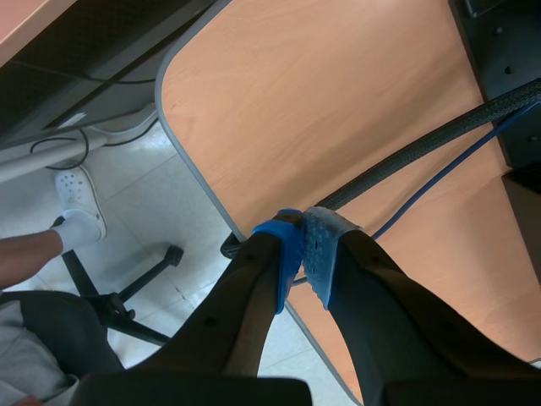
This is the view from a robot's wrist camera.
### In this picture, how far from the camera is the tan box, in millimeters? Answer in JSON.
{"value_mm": null}

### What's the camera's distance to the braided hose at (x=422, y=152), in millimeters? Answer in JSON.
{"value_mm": 254}

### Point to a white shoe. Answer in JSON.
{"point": [81, 208]}

